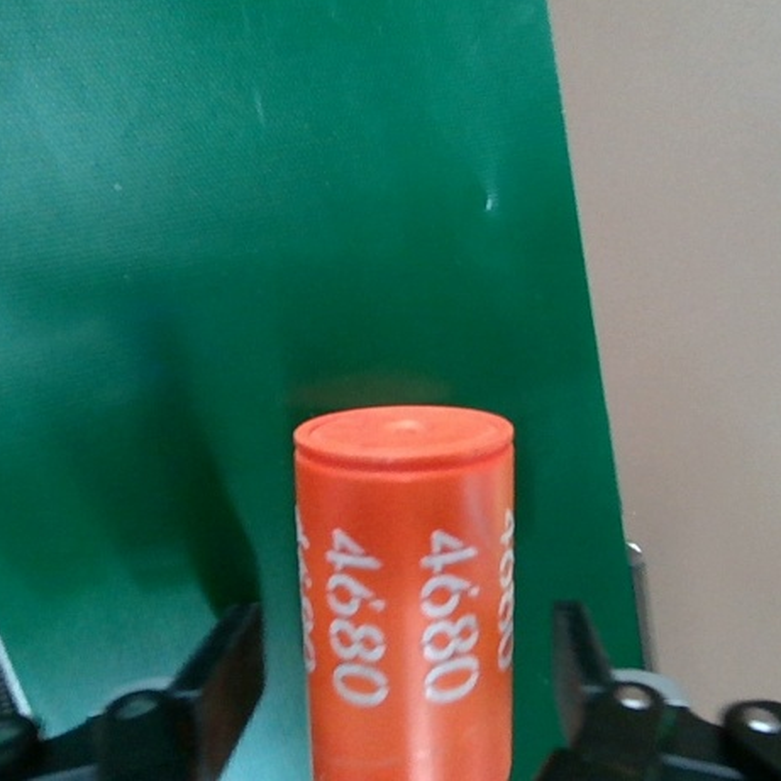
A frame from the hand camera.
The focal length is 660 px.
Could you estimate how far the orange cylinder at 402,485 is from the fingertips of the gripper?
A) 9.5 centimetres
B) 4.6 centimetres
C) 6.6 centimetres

C) 6.6 centimetres

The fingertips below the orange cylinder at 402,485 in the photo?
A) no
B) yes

B) yes

